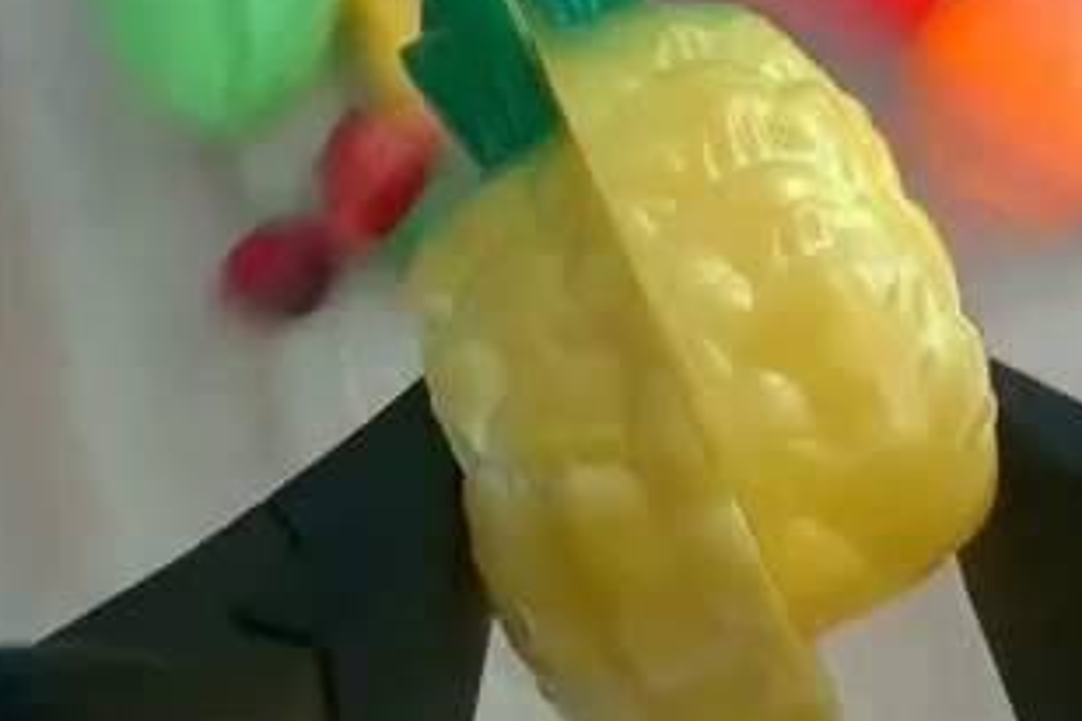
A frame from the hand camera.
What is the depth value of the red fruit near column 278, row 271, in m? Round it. The camera is 0.22 m from the red fruit near column 278, row 271.
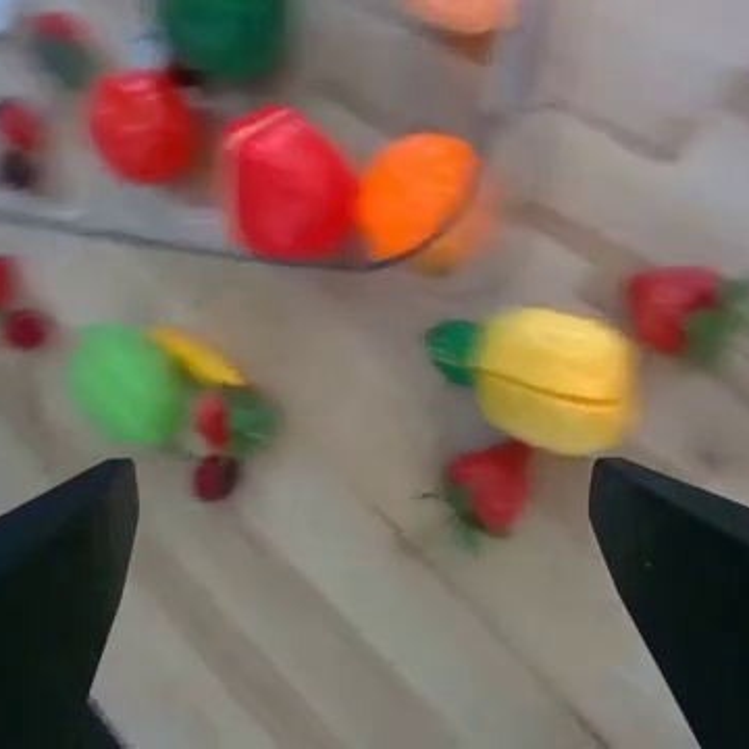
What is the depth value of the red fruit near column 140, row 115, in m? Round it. The camera is 0.31 m from the red fruit near column 140, row 115.
